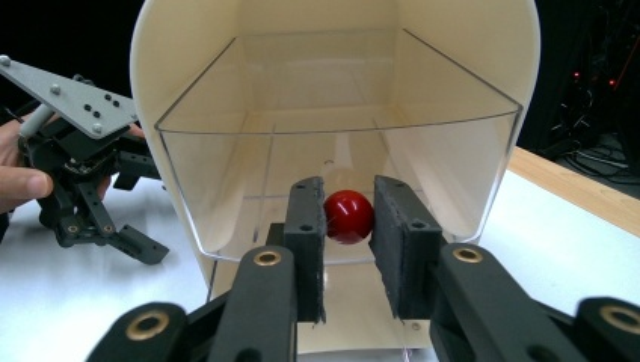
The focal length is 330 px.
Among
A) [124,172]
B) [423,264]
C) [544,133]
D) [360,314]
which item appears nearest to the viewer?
[423,264]

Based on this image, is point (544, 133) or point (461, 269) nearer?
point (461, 269)

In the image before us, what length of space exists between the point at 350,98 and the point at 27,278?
1.043 feet

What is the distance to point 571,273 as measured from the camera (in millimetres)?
251

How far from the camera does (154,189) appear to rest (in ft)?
1.210

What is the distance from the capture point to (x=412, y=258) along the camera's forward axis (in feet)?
0.247

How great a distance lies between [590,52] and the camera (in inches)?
59.26

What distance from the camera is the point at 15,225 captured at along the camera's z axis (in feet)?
1.066

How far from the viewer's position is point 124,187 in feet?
1.059

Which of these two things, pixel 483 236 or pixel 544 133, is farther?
pixel 544 133

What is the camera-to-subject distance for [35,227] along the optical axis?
1.059 ft

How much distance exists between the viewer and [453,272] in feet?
0.210

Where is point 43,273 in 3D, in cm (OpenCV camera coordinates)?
(-23.1, 7.8, 27.2)

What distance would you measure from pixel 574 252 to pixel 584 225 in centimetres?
4.3

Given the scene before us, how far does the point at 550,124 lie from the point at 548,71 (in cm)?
23.5

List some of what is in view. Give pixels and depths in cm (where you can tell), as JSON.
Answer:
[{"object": "red ball knob", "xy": [347, 216], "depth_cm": 9.9}, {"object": "drawer", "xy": [228, 172]}, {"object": "housing", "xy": [187, 46]}]

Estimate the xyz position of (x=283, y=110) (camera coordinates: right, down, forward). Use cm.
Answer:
(-3.5, -6.8, 31.8)
